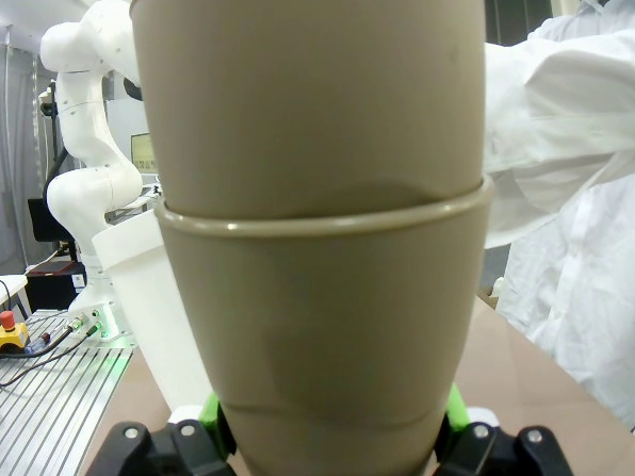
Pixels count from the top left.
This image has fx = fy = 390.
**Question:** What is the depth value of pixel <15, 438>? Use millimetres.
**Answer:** Approx. 447 millimetres.

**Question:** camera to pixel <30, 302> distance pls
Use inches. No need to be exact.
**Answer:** Approx. 76 inches.

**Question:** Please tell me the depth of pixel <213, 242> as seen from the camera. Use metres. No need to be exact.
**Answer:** Approx. 0.06 metres.

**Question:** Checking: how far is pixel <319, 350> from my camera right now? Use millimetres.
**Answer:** Approx. 67 millimetres.

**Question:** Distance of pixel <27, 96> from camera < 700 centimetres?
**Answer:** Yes.

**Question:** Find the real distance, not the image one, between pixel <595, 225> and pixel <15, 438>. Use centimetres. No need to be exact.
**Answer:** Approx. 99 centimetres.

